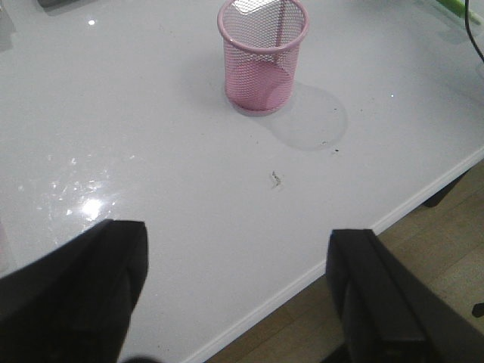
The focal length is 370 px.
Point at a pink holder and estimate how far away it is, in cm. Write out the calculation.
Position in the image: (262, 32)
Edges: (224, 57), (297, 57)
Size in pixels = 297 - 224 = 73 px
Real size: about 7.3 cm
Distance from the camera = focal length * real size / size in pixels = 370 * 7.3 / 73 = 37.0 cm
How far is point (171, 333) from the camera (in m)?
0.32
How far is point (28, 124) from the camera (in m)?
0.42
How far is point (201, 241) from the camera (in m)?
0.35
